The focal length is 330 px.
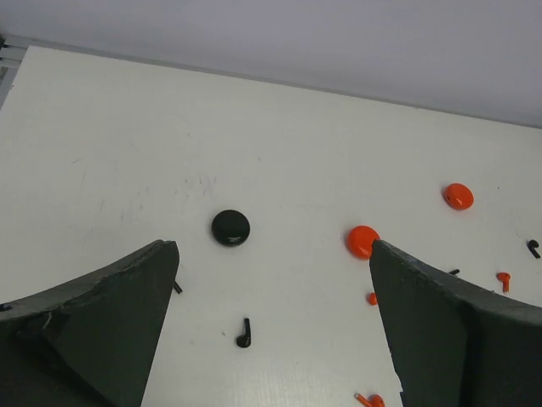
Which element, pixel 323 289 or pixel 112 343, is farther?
pixel 323 289

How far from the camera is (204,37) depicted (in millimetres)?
545

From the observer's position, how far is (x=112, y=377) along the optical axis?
9.3cm

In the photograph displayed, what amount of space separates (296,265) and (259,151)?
18.5 centimetres

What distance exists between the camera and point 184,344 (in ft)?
1.151

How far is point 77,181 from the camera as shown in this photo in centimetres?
41.2

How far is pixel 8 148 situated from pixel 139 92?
0.191m

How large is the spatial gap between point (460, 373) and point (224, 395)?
0.318 m

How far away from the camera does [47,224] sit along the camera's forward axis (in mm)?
376

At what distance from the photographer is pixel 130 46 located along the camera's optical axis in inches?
21.61

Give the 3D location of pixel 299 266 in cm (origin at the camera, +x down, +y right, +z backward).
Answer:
(8.1, 3.8, -43.3)

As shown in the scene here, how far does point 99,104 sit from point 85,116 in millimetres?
30

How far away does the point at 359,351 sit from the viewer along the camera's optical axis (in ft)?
1.300

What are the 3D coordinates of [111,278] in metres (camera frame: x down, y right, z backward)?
(0.022, -0.047, -0.096)

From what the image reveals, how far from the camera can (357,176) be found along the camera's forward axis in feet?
1.778

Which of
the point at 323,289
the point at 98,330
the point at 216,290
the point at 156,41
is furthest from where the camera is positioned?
the point at 156,41

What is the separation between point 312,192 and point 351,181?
0.248 feet

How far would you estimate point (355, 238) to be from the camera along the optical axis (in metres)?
0.458

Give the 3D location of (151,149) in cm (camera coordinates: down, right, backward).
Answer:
(-7.5, -16.6, -46.4)

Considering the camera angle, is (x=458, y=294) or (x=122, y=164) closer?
(x=458, y=294)

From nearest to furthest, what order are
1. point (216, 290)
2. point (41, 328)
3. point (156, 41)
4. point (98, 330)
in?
1. point (41, 328)
2. point (98, 330)
3. point (216, 290)
4. point (156, 41)

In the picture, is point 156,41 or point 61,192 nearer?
point 61,192

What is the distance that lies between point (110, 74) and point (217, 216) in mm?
298
